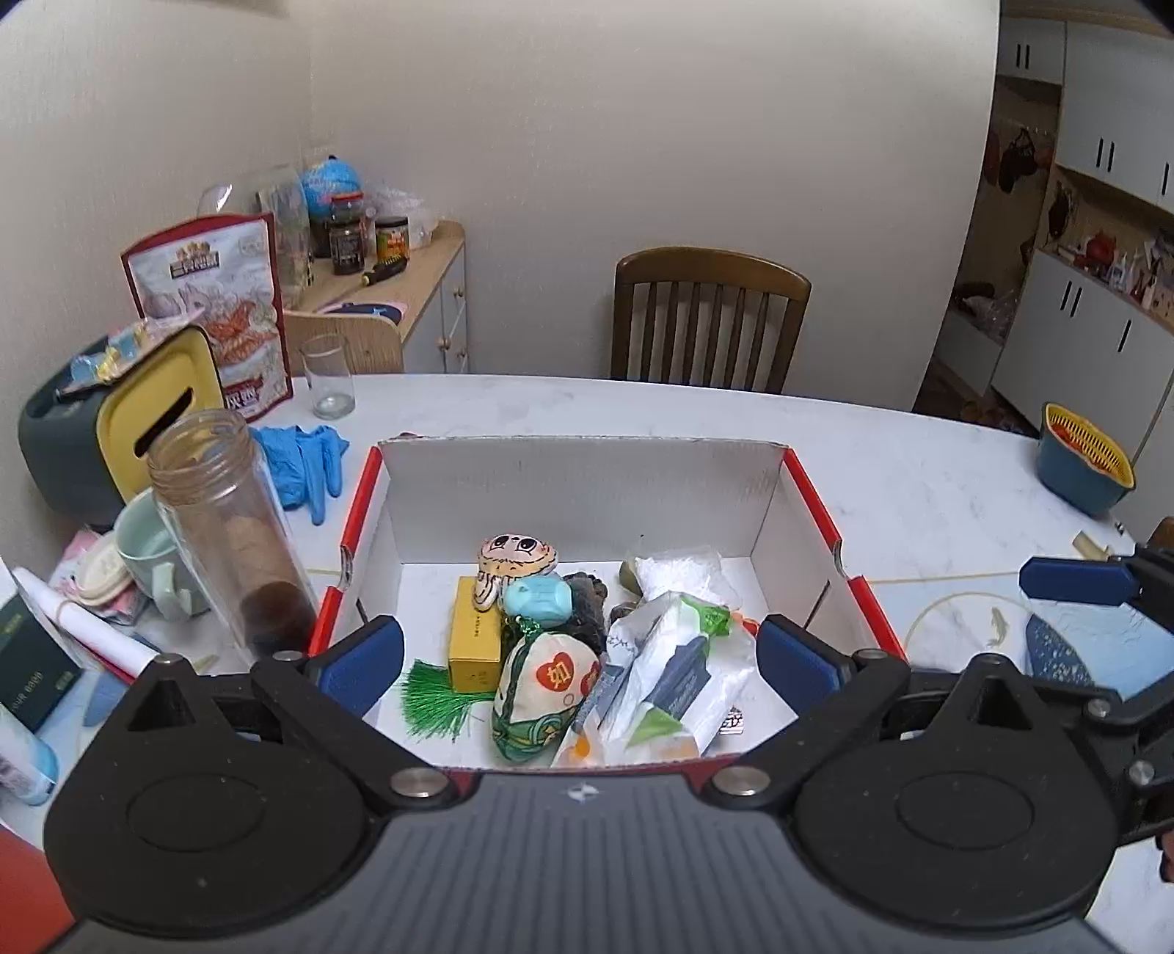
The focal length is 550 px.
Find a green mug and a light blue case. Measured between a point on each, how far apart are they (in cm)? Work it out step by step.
Green mug: at (150, 561), depth ≈ 27.9 cm
Light blue case: at (539, 599), depth ≈ 30.2 cm
Offset in the image plane ≈ 26.3 cm
Depth offset = 30.2 - 27.9 = 2.3 cm
Distance = √(offset in the image plane² + depth offset²) = √(26.3² + 2.3²) = 26.4 cm
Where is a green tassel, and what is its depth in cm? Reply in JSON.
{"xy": [434, 696], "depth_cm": 31.0}
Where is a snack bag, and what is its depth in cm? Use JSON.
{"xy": [213, 301], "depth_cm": 44.6}
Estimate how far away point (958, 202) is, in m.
1.032
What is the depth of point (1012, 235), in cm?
205.9
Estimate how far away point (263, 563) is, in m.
0.246
